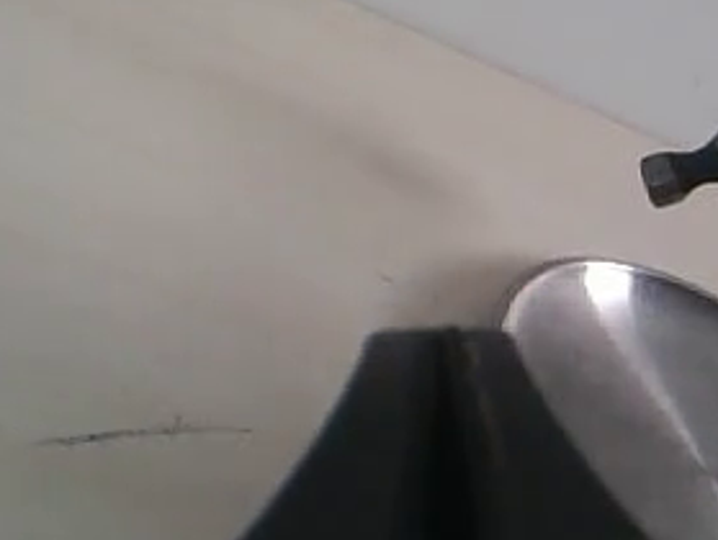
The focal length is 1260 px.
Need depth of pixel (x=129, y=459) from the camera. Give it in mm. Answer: I'd estimate 379 mm.
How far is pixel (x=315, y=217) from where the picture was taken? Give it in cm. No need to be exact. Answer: Depth: 51 cm.
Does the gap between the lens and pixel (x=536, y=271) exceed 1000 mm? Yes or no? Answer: No
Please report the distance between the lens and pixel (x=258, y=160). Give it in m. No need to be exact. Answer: 0.52 m.
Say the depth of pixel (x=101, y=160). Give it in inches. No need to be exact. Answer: About 19 in from the camera.
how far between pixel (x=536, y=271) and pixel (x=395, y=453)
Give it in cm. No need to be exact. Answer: They're about 44 cm apart.
